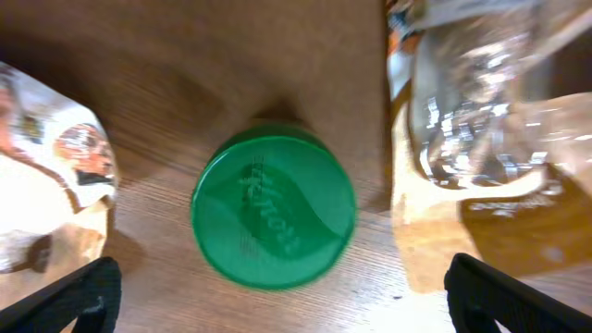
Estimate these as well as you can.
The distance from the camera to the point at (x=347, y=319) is 9.2 inches.
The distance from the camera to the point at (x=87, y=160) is 6.1 inches.
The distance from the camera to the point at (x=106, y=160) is 6.1 inches.
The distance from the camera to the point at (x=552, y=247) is 6.6 inches.
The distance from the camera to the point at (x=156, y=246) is 8.1 inches.
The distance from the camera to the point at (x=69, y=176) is 6.2 inches.
